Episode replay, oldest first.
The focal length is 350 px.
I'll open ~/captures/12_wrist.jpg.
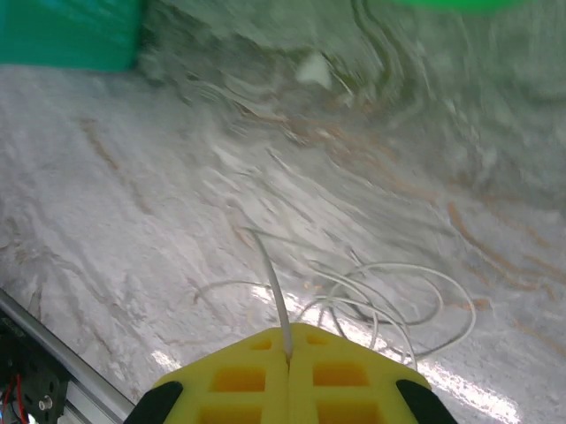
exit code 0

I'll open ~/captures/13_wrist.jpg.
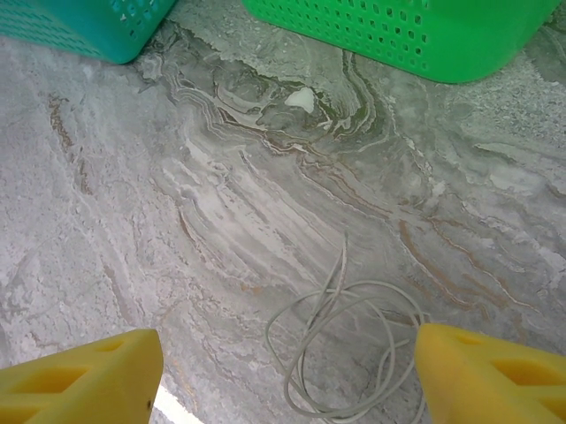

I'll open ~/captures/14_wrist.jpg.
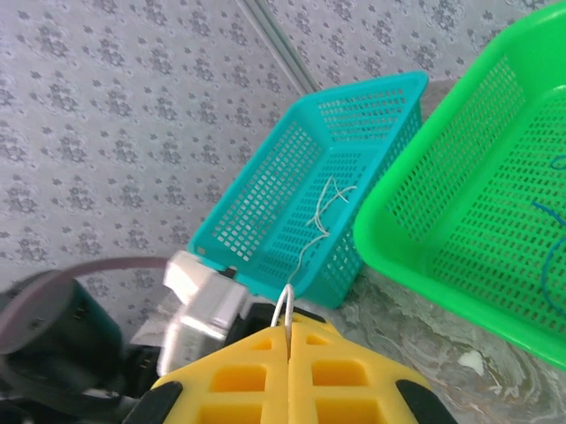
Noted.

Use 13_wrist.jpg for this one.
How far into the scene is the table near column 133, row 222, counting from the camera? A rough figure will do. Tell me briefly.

It's 23 cm away.

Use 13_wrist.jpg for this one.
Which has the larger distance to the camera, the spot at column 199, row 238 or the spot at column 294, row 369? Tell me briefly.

I'd go with the spot at column 199, row 238.

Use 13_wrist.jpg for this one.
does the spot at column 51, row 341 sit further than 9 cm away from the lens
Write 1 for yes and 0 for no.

1

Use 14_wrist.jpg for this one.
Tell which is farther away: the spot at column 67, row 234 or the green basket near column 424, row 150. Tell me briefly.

Probably the spot at column 67, row 234.

